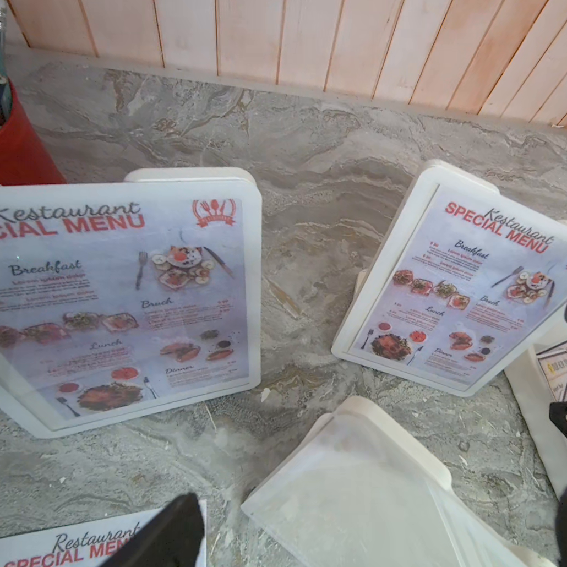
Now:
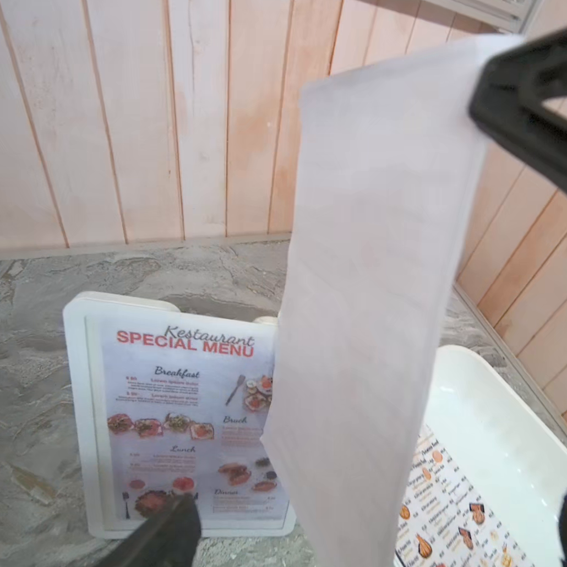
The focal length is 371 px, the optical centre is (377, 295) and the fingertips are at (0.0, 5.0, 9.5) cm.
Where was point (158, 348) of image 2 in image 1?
[471, 225]
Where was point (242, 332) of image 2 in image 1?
[548, 230]
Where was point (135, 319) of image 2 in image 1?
[469, 195]
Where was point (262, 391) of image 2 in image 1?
[528, 284]
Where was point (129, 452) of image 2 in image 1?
[394, 301]
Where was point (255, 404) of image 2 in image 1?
[514, 293]
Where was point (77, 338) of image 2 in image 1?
[418, 201]
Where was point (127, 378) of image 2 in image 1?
[431, 243]
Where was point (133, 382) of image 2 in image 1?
[433, 248]
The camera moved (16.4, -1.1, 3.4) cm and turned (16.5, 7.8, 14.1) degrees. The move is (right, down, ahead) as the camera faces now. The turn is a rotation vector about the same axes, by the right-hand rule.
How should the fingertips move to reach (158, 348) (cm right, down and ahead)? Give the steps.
In image 1: (471, 225)
Lens distortion: small
Corrected for the turn = (471, 225) rotated by (-16.5, -7.8, -14.1) degrees = (412, 318)
Parallax in x = 412 - 158 = 254 px
Pixels from centre = 412 - 377 = 35 px
Depth = (focal length × move right - pixels from centre × move ahead) / parallax = (371 × 16.4 - 35 × 3.4) / 254 = (6084.4 - 119) / 254 = 5965.4 / 254 = 23.5 cm
Right of the camera ≈ -13.9 cm
Down from the camera ≈ 3.1 cm
Offset = (right, down, depth) - fingertips = (-13.9, 3.1, 23.5) - (0.0, 5.0, 9.5) = (-13.9, -1.9, 14.0) cm
Would the fingertips close on that exact spot? no
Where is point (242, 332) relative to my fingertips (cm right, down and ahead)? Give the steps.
In image 1: (548, 230)
Lens distortion: small
Corrected for the turn = (548, 230) rotated by (-16.5, -7.8, -14.1) degrees = (481, 306)
Parallax in x = 481 - 242 = 239 px
Pixels from centre = 481 - 377 = 104 px
Depth = (focal length × move right - pixels from centre × move ahead) / parallax = (371 × 16.4 - 104 × 3.4) / 239 = (6084.4 - 353.6) / 239 = 5730.8 / 239 = 24.0 cm
Right of the camera ≈ -8.7 cm
Down from the camera ≈ 2.2 cm
Offset = (right, down, depth) - fingertips = (-8.7, 2.2, 24.0) - (0.0, 5.0, 9.5) = (-8.7, -2.8, 14.5) cm
Would the fingertips close on that exact spot? no
